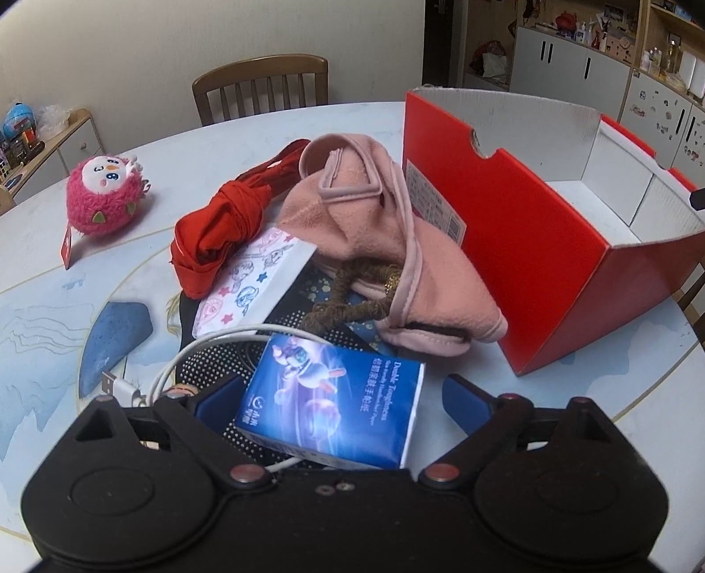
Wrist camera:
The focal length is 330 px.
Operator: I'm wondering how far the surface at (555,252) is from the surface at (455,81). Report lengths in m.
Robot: 3.210 m
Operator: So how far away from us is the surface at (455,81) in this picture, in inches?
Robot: 100.9 in
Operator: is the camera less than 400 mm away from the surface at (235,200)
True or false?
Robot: true
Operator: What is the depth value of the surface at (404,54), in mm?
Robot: 1048 mm
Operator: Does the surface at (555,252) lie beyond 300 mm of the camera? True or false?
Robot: false
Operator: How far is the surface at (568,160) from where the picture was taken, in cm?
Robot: 33.0 cm
